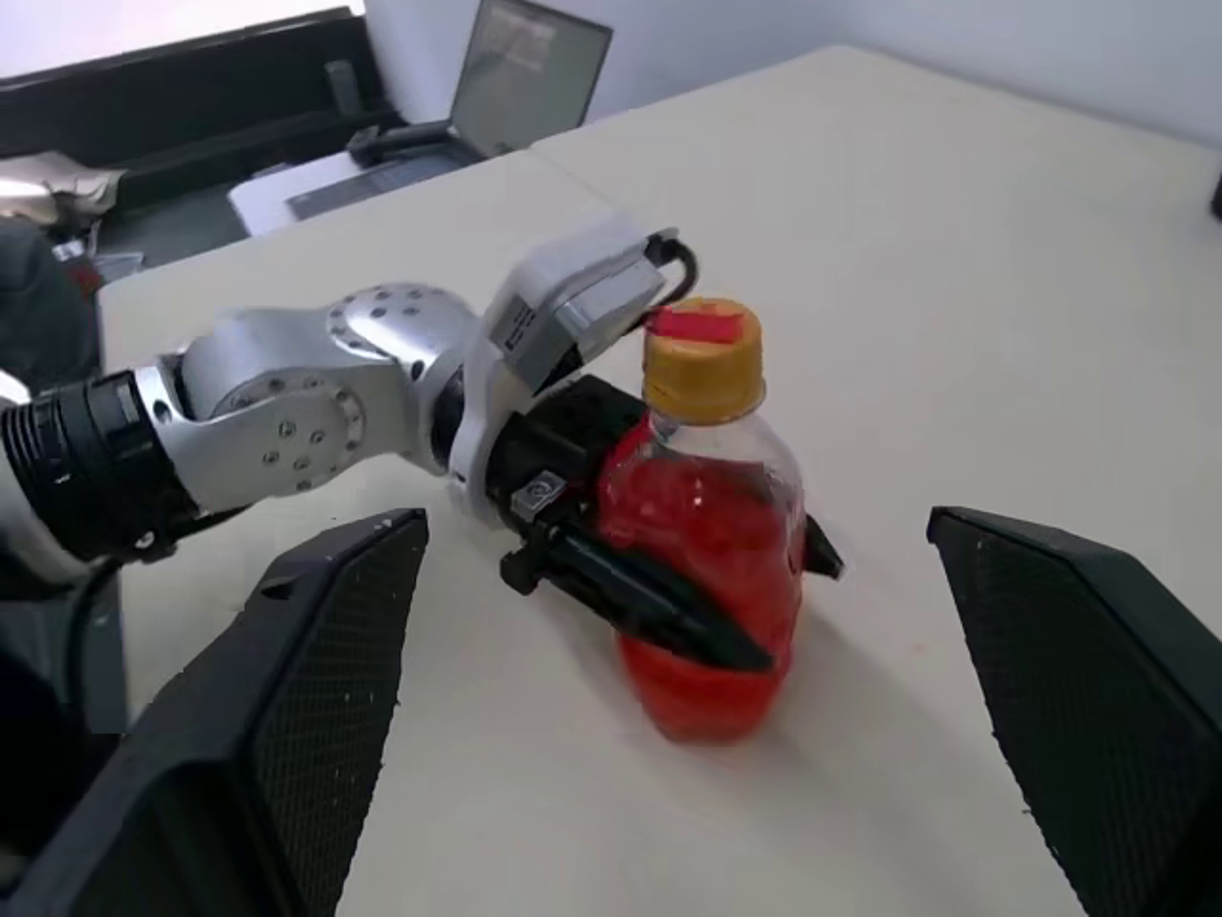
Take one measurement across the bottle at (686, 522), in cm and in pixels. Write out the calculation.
True size ≈ 5.9 cm
Endpoints: (603, 533), (803, 508)
Size in pixels = √((803 − 603)² + (533 − 508)²) = 202 px
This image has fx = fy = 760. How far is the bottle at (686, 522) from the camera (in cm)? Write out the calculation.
Depth = focal length × true size / size in pixels = 760 × 5.9 / 202 = 22.2 cm
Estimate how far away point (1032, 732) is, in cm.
8.1
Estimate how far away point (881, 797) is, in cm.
25.4
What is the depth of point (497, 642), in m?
0.32
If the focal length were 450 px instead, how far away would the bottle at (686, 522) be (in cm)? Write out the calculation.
Depth = focal length × true size / size in pixels = 450 × 5.9 / 202 = 13.1 cm
